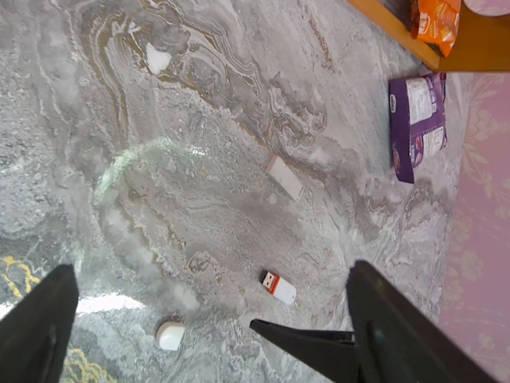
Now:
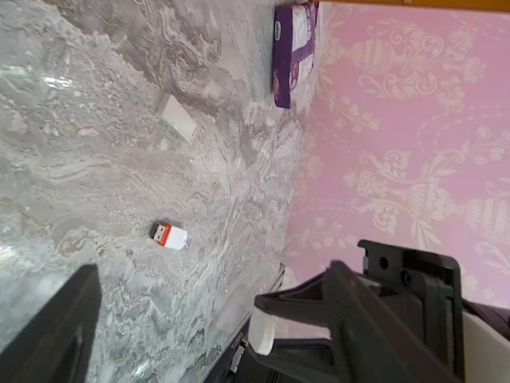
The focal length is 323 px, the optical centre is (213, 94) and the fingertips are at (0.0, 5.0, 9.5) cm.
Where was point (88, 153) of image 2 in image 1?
[212, 194]
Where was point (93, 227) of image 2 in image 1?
[214, 255]
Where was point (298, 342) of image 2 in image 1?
out of view
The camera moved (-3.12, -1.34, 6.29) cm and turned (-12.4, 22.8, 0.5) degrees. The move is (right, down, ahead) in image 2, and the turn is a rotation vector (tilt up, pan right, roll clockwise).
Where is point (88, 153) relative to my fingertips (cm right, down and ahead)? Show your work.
In image 1: (212, 194)
Lens distortion: small, but non-square pixels can throw off triangulation
Depth ≈ 19.9 cm
Right of the camera ≈ -7.7 cm
Down from the camera ≈ 3.4 cm
Offset = (right, down, depth) - fingertips = (-7.7, 3.4, 19.9) - (0.0, 5.0, 9.5) = (-7.7, -1.6, 10.4) cm
Would closing now pinch that exact spot? no
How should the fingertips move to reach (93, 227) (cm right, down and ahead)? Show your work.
In image 1: (214, 255)
Lens distortion: small, but non-square pixels can throw off triangulation
Depth ≈ 21.4 cm
Right of the camera ≈ -7.9 cm
Down from the camera ≈ 8.2 cm
Offset = (right, down, depth) - fingertips = (-7.9, 8.2, 21.4) - (0.0, 5.0, 9.5) = (-7.9, 3.2, 11.9) cm
Would closing now pinch that exact spot? no
